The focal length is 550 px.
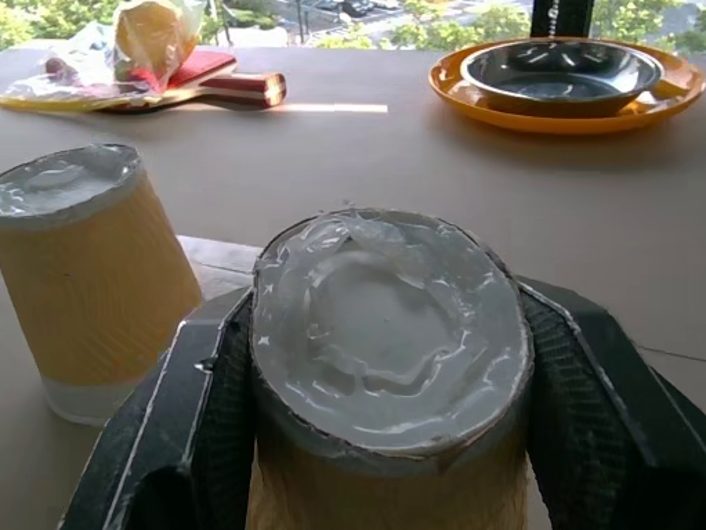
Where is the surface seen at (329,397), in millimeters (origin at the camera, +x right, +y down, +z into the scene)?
(-3, 18, 75)

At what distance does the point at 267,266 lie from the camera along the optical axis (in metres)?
0.093

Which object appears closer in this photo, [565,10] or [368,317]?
[368,317]

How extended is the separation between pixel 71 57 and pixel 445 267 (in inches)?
23.98

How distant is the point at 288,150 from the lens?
0.401 meters

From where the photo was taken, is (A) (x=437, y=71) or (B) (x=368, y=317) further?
(A) (x=437, y=71)

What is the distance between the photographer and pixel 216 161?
0.394 m

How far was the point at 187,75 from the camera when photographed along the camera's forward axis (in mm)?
518

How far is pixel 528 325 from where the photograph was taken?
0.276 ft

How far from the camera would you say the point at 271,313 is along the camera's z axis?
8.5 cm

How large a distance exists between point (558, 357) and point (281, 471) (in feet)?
0.138

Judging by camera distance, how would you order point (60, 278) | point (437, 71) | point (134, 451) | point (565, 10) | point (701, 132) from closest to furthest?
1. point (134, 451)
2. point (60, 278)
3. point (701, 132)
4. point (437, 71)
5. point (565, 10)

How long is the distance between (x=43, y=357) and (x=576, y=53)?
1.484ft

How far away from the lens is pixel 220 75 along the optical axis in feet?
1.643

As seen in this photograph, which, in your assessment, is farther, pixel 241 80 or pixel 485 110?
pixel 241 80

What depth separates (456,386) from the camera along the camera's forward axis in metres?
0.076

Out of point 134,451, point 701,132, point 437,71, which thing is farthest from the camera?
point 437,71

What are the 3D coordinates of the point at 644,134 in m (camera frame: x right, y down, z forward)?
(0.198, -0.089, 0.381)

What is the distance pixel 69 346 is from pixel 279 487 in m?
0.151

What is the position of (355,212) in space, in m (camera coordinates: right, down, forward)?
(0.000, -0.010, 0.103)

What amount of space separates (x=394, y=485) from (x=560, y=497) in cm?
2.3

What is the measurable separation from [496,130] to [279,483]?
14.36 inches

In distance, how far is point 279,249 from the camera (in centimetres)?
9.6
